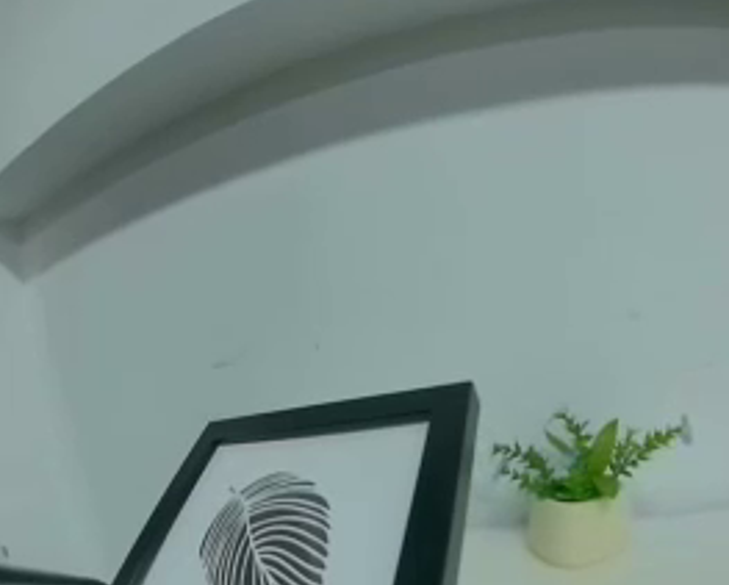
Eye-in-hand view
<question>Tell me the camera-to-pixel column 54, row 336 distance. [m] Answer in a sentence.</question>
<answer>Relative to the camera, pixel column 54, row 336 sits at a depth of 0.847 meters.</answer>
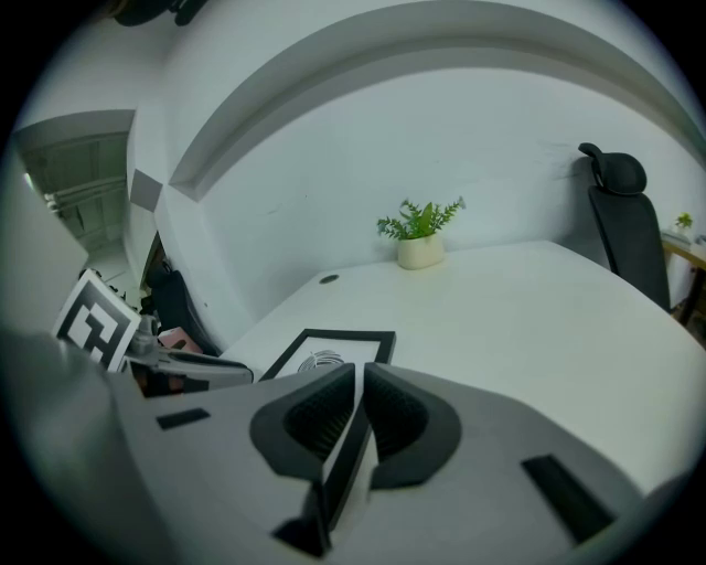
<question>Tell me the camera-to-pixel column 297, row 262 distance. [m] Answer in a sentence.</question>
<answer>Relative to the camera, pixel column 297, row 262 sits at a depth of 0.675 meters.</answer>
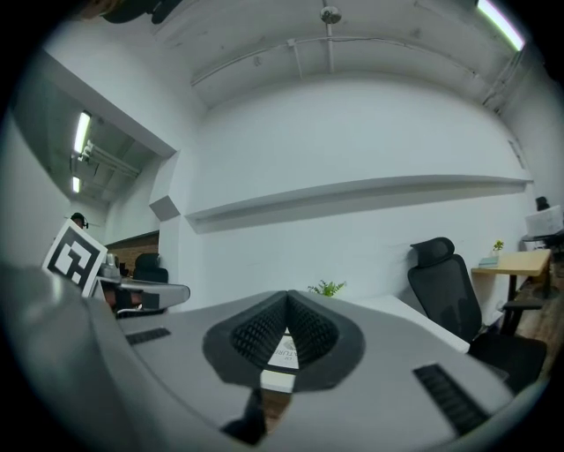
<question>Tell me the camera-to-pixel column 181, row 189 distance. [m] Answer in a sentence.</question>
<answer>Relative to the camera, pixel column 181, row 189 sits at a depth of 1.044 meters.</answer>
